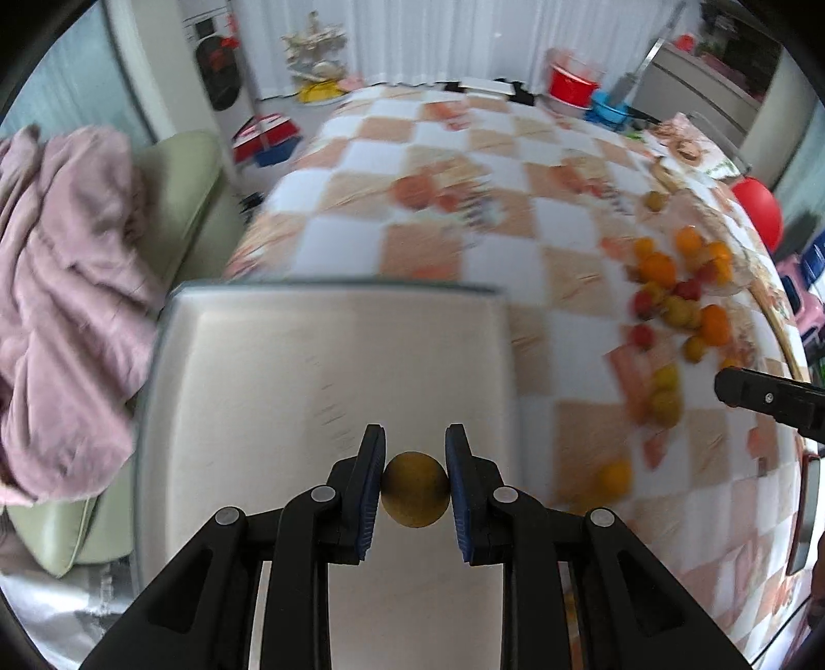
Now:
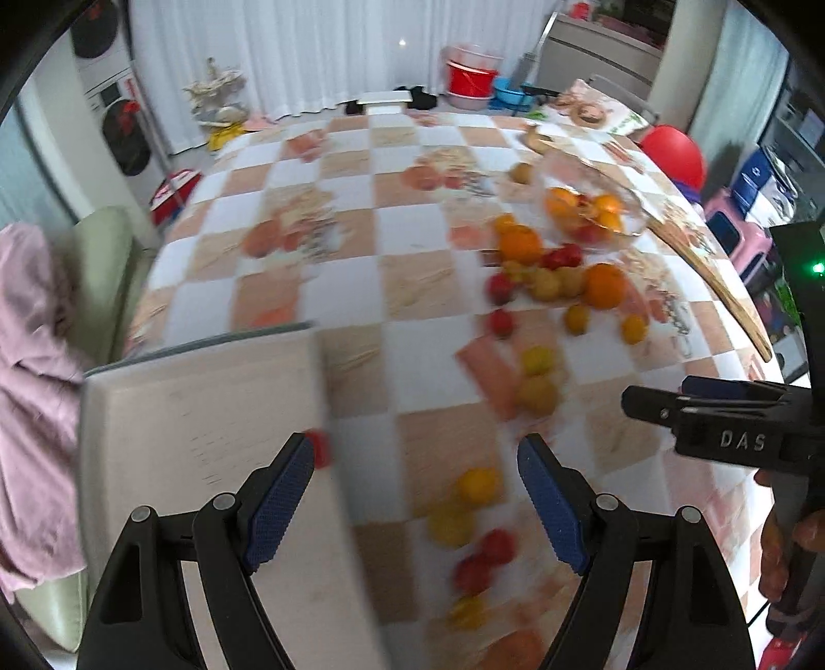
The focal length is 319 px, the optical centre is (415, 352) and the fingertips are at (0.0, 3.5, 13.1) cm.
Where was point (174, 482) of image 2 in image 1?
[277, 434]
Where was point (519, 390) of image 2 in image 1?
[651, 401]
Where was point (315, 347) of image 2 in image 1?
[503, 315]
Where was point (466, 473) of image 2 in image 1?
[606, 467]
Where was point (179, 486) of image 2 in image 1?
[283, 440]
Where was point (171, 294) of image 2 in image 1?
[300, 223]
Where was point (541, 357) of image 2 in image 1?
[669, 376]
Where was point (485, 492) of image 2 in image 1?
[618, 488]
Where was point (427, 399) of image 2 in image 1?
[581, 391]
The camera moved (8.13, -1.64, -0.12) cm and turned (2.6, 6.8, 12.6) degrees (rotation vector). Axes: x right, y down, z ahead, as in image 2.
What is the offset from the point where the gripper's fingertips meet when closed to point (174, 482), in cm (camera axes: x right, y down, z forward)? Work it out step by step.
Match in image 1: (277, 434)
Lens distortion: too large to triangulate
Depth by eye ≈ 15.4 cm
Right of the camera ≈ -16.1 cm
Down from the camera ≈ 8.6 cm
Offset = (right, down, depth) − fingertips = (-16.1, 8.6, 15.4) − (0.0, 3.5, 13.1) = (-16.1, 5.1, 2.3) cm
If I closed now, would that point be between the fingertips? no
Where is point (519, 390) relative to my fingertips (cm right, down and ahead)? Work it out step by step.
Match in image 1: (651, 401)
Lens distortion: too large to triangulate
Depth by eye ≈ 19.2 cm
Right of the camera ≈ 6.6 cm
Down from the camera ≈ 2.4 cm
Offset = (right, down, depth) − fingertips = (6.6, 2.4, 19.2) − (0.0, 3.5, 13.1) = (6.6, -1.1, 6.1) cm
If I closed now, would that point be between the fingertips? no
